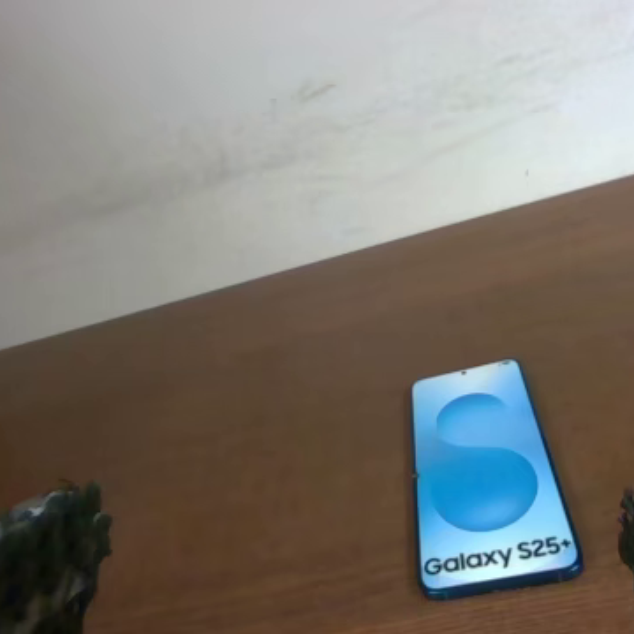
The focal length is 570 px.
Side to side, the width of the slim blue-screened phone at 499,539 is about 3 in.
